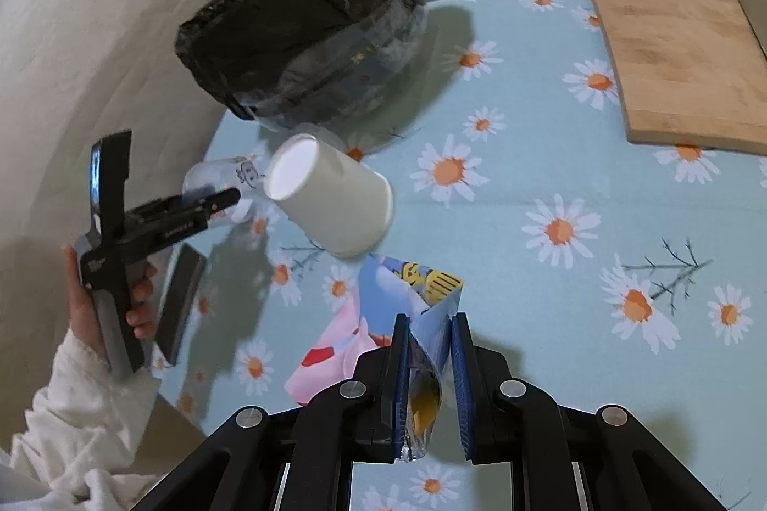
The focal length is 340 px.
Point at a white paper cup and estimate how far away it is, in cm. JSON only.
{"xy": [341, 201], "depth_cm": 23.6}
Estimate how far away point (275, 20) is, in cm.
18.8
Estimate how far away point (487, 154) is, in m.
0.27
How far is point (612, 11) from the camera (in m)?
0.24
